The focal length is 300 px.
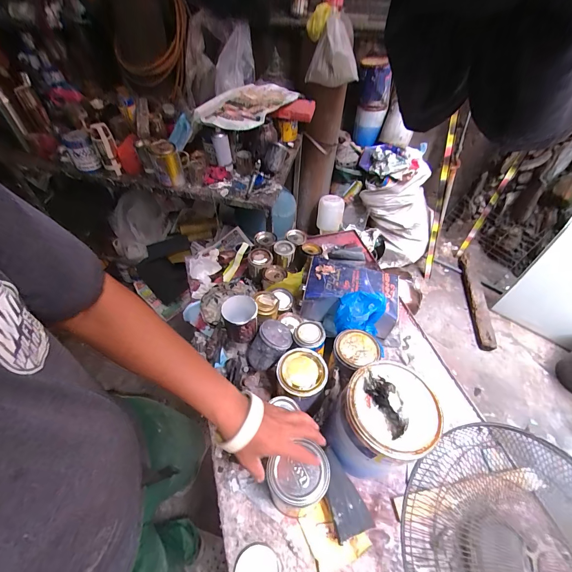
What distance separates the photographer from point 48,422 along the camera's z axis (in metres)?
0.266

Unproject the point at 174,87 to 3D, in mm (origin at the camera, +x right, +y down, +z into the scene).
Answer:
(-559, -993, 1523)

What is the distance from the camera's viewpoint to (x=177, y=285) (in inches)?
68.34

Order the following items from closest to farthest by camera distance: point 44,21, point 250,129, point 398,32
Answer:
point 398,32, point 250,129, point 44,21

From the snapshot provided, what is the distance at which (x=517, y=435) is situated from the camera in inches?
25.73

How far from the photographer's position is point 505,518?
593mm

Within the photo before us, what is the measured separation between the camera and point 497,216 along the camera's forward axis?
2119 mm

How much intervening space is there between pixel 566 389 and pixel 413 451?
1.665 meters

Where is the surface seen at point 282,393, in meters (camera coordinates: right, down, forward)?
(-0.006, 0.217, 0.612)

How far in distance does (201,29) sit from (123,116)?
0.764 meters

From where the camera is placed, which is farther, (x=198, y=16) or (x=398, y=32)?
(x=198, y=16)

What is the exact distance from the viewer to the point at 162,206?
1.789 meters

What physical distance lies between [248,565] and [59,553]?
1.315 ft

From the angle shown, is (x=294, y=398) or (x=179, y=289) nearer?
(x=294, y=398)

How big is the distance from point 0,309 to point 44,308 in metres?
0.086

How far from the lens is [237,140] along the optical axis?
1.255 m

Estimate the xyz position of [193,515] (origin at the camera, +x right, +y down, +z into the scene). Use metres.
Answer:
(-0.338, 0.838, 1.111)

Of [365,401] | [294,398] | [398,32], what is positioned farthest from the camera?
[294,398]

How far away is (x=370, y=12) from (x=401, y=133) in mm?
595

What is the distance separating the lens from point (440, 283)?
1.989 metres

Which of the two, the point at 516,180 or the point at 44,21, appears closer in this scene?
the point at 44,21

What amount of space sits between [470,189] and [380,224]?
0.815 meters

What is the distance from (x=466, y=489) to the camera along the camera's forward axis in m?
0.609
